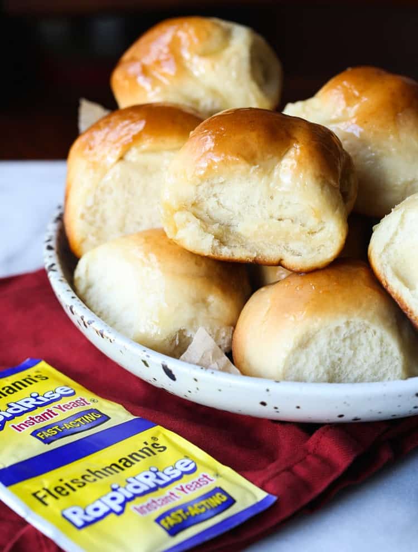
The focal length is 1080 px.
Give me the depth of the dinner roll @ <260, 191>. Maybe 39.7 cm.
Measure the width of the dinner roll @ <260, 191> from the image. About 7.0 cm across.
